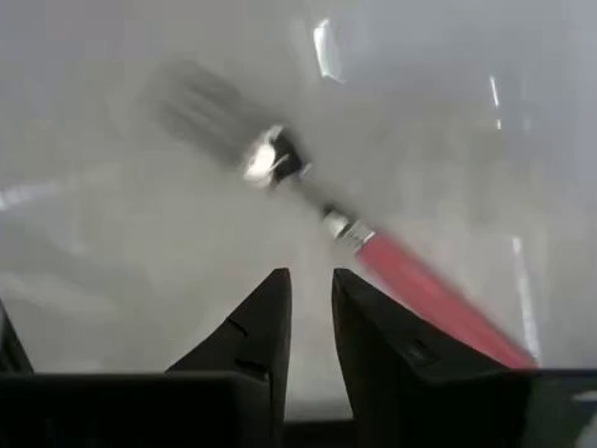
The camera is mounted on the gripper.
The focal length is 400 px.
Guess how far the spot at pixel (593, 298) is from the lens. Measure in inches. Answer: 9.1 inches
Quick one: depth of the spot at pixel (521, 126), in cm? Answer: 19.6 centimetres
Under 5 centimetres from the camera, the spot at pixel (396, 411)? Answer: no
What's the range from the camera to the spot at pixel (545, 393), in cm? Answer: 3.6 centimetres
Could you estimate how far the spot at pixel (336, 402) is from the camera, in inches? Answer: 10.0 inches
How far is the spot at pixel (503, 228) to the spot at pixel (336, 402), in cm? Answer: 14.4 centimetres
